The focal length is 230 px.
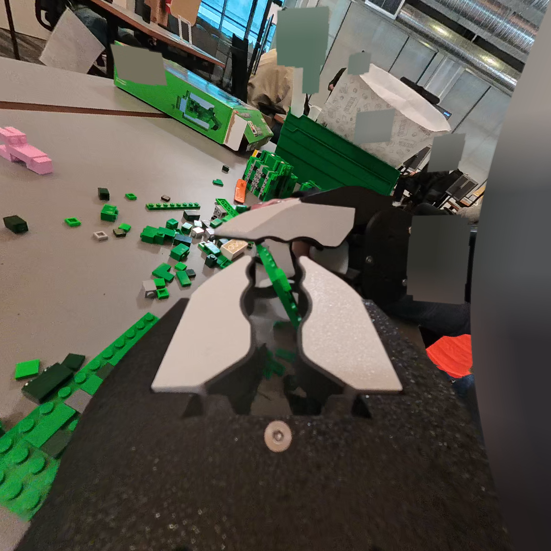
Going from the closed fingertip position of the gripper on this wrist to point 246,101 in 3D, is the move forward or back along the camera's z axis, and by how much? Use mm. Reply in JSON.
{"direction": "forward", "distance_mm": 1776}

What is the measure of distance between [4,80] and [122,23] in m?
2.41

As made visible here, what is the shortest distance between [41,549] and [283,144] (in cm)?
60.1

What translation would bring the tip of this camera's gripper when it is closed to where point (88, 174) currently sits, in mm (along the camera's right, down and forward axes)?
(-202, -100, 106)

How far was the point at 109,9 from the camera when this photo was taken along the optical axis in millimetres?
1622

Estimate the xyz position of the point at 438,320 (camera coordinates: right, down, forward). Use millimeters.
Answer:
(208, 57, 294)

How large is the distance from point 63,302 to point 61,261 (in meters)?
0.04

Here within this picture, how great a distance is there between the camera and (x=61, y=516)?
42mm

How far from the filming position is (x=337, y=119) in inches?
18.22

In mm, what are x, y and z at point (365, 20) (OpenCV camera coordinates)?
(1809, -5112, 4635)

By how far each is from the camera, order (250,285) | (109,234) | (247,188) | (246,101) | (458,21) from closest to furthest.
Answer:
1. (250,285)
2. (109,234)
3. (247,188)
4. (246,101)
5. (458,21)

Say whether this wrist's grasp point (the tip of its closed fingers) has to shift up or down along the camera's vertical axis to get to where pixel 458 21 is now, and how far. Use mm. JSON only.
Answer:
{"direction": "up", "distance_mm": 4000}

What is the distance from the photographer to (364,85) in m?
0.39

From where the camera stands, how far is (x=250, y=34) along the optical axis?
16.005 ft

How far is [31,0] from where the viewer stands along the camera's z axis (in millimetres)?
2598

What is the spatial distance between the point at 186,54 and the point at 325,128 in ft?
8.83

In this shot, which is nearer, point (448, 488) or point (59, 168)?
point (448, 488)

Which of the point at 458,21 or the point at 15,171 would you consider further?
the point at 458,21

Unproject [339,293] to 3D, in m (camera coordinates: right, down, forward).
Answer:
(0.027, 0.008, 0.098)

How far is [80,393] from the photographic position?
114mm

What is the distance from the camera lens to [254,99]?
73.47 inches

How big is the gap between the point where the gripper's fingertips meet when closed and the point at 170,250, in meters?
0.13

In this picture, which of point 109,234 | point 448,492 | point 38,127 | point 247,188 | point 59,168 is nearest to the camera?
point 448,492

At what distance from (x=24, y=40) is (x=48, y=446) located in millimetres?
4581

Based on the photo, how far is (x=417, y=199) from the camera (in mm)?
3745

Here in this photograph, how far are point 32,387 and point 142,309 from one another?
6.8 cm
